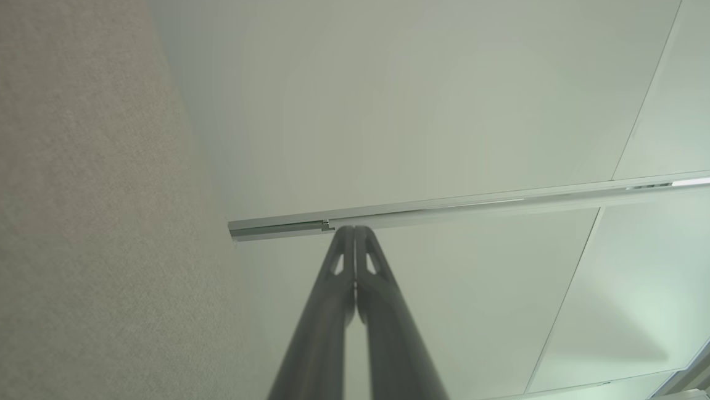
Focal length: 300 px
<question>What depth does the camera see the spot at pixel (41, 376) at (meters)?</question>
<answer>About 0.136 m.</answer>
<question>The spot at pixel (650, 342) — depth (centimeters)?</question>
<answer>About 112.5 cm.</answer>
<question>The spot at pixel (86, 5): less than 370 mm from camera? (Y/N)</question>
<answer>Y.</answer>
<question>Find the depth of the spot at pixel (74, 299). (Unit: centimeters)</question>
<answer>About 16.3 cm.</answer>
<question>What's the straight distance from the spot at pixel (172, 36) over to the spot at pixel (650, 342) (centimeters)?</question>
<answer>About 186.2 cm.</answer>
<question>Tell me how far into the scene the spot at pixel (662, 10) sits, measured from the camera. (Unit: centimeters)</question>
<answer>About 57.4 cm.</answer>
